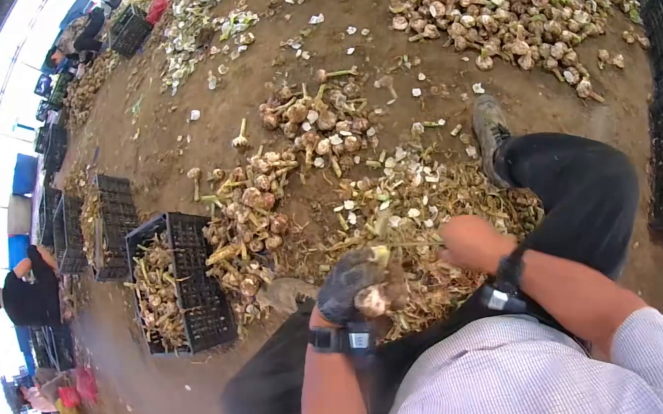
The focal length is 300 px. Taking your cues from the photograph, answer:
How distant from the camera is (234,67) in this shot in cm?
106.4

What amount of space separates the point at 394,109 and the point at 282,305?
0.643 m

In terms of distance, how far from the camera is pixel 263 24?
102.5cm

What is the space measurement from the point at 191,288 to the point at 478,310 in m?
0.798

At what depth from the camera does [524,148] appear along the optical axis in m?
0.529

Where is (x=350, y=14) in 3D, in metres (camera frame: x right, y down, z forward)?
(0.034, -0.668, 0.898)

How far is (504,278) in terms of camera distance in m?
0.353

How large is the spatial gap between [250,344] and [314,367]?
0.623 metres

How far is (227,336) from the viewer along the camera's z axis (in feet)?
2.927

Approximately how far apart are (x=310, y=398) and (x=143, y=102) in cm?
153.6

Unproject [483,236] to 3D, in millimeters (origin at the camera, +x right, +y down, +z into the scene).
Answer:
(219, 41, 396)

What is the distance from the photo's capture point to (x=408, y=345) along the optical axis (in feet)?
1.322

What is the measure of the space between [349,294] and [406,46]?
796mm

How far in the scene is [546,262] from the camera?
31.5 centimetres

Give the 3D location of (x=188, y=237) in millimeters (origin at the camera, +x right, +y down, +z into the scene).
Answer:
(-456, 88, 876)

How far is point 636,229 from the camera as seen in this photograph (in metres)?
0.489

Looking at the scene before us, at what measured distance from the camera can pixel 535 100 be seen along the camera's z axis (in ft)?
2.212
